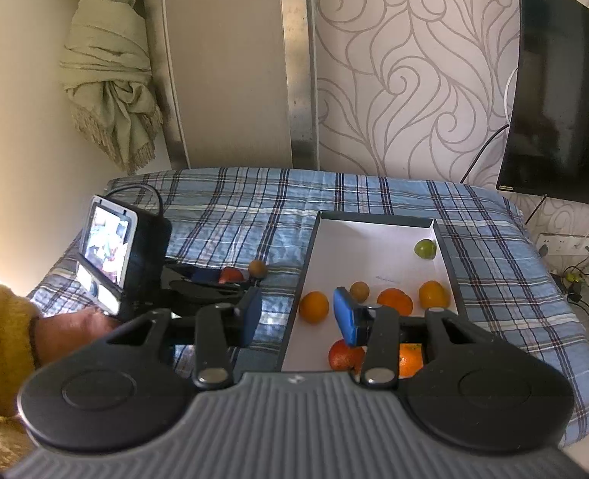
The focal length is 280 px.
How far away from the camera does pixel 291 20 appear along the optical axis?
438mm

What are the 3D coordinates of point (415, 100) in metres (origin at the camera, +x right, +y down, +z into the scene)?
(0.274, -0.312, 0.547)

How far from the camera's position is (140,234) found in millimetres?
160

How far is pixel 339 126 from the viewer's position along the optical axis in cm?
62.4

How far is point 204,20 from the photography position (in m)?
0.46

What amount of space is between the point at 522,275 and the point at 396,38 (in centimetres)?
52.1

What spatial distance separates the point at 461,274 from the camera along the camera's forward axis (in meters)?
0.34

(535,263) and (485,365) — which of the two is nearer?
(485,365)

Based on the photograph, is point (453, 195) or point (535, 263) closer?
point (535, 263)

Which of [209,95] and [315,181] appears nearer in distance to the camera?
[315,181]

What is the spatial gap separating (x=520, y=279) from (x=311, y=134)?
495 mm

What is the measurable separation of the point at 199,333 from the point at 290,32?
0.58 meters

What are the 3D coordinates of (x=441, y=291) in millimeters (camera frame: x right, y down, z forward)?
(159, 59, 278)

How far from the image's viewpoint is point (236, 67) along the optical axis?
52.9cm

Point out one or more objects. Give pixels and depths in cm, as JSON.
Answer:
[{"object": "box wall", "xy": [298, 295], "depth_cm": 29.4}]

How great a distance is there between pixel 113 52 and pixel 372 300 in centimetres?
68.2

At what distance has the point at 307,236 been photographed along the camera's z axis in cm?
42.5

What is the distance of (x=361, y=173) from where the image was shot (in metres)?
0.69
